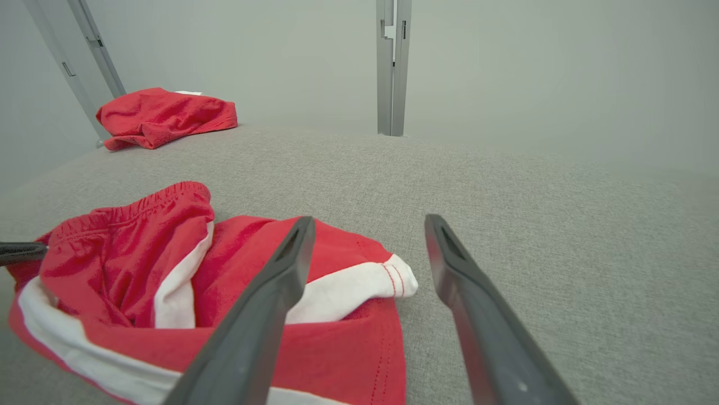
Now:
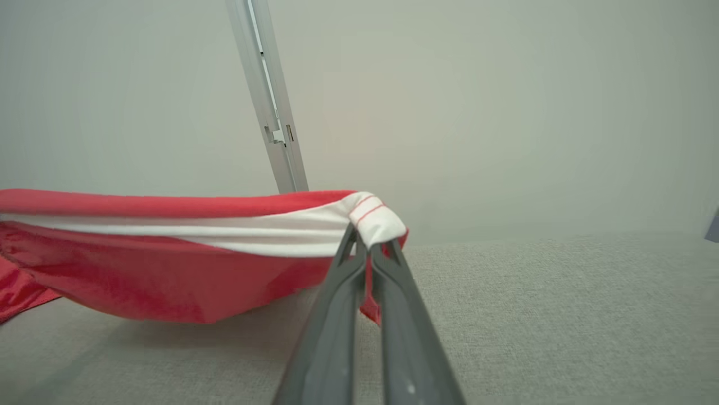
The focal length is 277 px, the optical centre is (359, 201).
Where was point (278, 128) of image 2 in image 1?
[393, 23]
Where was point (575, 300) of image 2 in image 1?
[669, 197]
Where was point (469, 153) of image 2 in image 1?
[581, 81]
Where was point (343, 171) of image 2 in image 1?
[445, 79]
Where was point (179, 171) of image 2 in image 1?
[290, 55]
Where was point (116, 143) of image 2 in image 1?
[238, 19]
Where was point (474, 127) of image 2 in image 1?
[596, 54]
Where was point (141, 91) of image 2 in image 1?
out of view
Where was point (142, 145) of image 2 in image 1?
[261, 24]
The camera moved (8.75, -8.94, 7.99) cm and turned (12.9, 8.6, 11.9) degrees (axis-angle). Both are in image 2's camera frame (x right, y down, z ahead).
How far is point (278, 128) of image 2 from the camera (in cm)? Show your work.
In image 1: (393, 23)
Lens distortion: small
Without the rotation = (393, 23) rotated by (-12.9, -8.6, -11.9) degrees = (323, 102)
Disparity in x = 323 - 278 = 45 px
Pixels from centre = 323 - 359 = -36 px
Depth = (focal length * move right - pixels from centre * move ahead) / disparity = (277 * 8.75 - (-36) * 7.99) / 45 = (2423.75 - (-287.64)) / 45 = 2711.39 / 45 = 60.3 cm
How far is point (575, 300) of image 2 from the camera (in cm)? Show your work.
In image 1: (669, 197)
Lens distortion: too large to triangulate
Estimated depth ≈ 24.6 cm
